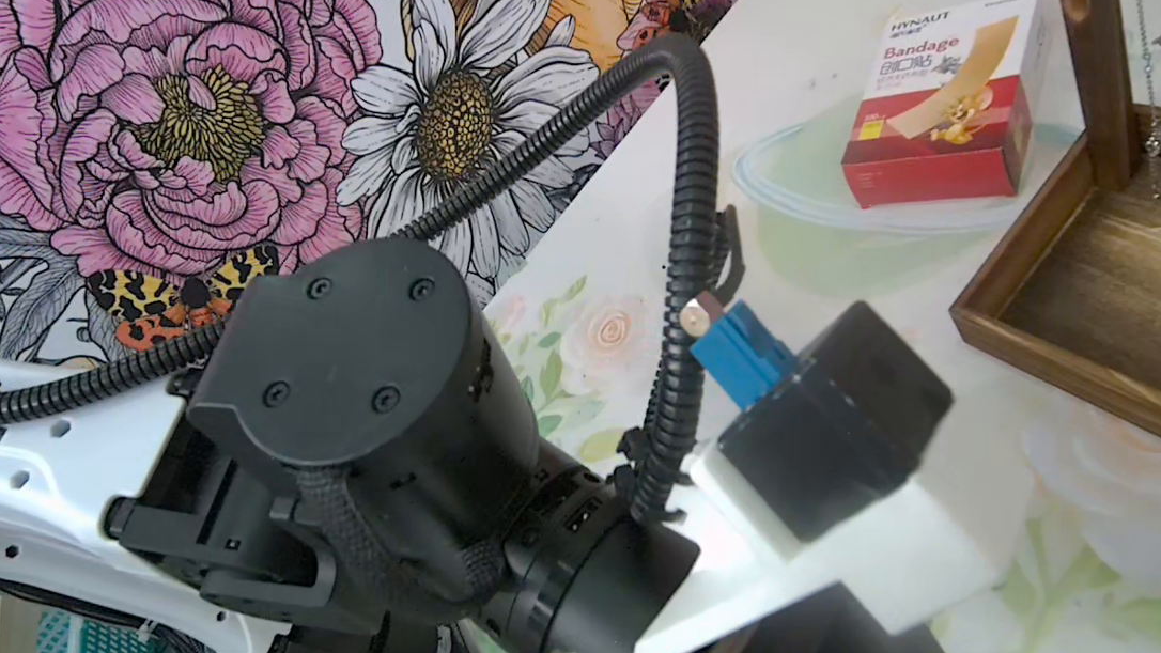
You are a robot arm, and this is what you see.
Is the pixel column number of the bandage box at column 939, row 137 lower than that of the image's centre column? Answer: No.
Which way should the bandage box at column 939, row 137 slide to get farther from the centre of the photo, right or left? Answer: Right.
